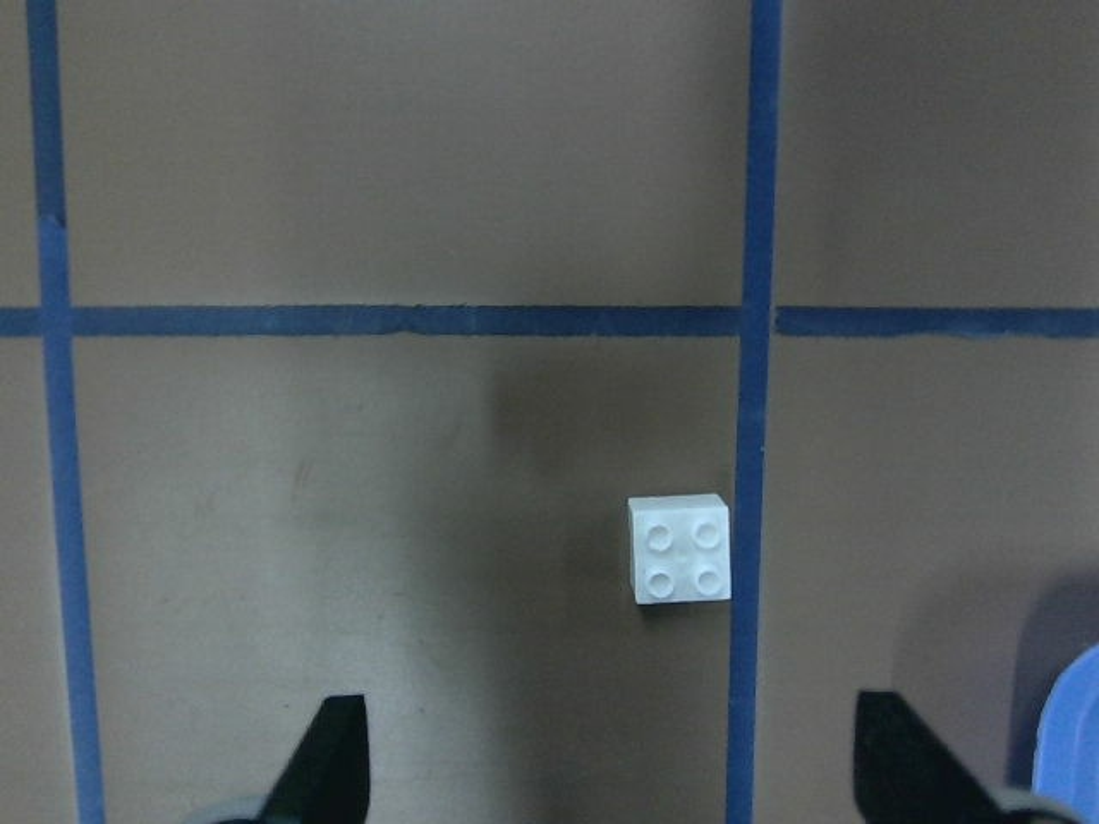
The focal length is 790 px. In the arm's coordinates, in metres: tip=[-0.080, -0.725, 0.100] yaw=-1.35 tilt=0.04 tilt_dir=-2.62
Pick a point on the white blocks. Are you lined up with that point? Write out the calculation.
White blocks: pixel (679, 550)
Spot straight below the gripper: (588, 546)
Gap right in the image ≈ 0.027 m
Gap up in the image ≈ 0.003 m
Image right, in the arm's axes = (cos(yaw), sin(yaw)) = (cos(-1.35), sin(-1.35)) = (0.219, -0.976)
Image up, in the arm's axes = (-sin(yaw), cos(yaw)) = (0.976, 0.219)
Move = gap right · image right + gap up · image up = 0.027 · (0.219, -0.976) + 0.003 · (0.976, 0.219) = (0.009, -0.026) m
Target = tip + move = (-0.080, -0.725) + (0.009, -0.026) = (-0.071, -0.751) m
Distance to move = √(0.009² + (-0.026)²) = 0.028 m
Lined up (within 0.02 m)? 0.028 ≥ 0.02, so no
